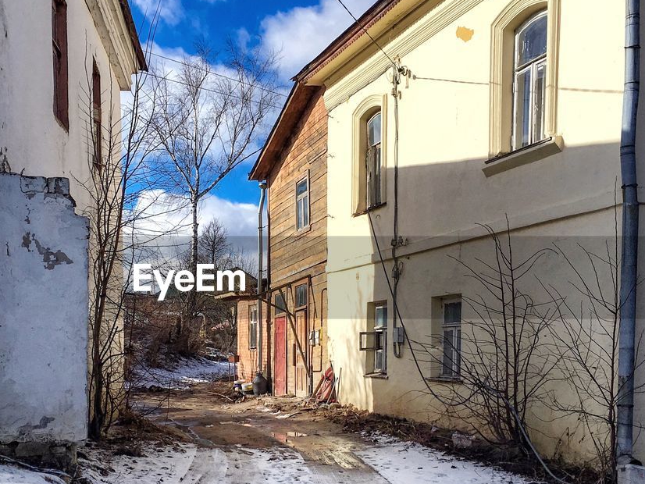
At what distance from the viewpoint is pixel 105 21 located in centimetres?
930

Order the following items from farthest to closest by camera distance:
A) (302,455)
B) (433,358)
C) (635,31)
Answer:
(433,358) > (302,455) > (635,31)

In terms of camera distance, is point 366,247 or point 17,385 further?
point 366,247

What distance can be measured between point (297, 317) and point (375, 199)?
174 inches

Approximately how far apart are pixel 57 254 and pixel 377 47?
7.54m

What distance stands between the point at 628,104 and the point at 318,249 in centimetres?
768

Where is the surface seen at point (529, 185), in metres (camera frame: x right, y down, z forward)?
(2.47, -0.67, 7.30)

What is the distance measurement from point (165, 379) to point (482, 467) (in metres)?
14.6

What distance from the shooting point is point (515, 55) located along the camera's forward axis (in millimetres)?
8091

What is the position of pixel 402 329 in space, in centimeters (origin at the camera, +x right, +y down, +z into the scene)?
(128, 144, 947)

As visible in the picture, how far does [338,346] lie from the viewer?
1181 centimetres

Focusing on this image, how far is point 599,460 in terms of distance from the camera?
6.00 metres

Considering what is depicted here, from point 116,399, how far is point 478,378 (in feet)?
16.5

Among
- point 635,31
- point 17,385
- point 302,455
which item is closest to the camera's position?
point 17,385

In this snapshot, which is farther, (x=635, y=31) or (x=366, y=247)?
(x=366, y=247)

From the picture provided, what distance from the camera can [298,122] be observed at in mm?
14790

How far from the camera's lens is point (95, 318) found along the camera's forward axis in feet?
22.4

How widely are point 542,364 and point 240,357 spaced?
13495 mm

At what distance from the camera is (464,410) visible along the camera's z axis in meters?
8.03

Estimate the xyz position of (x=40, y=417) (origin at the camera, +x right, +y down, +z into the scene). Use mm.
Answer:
(-2532, 1574, 4787)

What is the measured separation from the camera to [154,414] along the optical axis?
11677 millimetres

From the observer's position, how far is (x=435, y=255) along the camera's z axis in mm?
8960
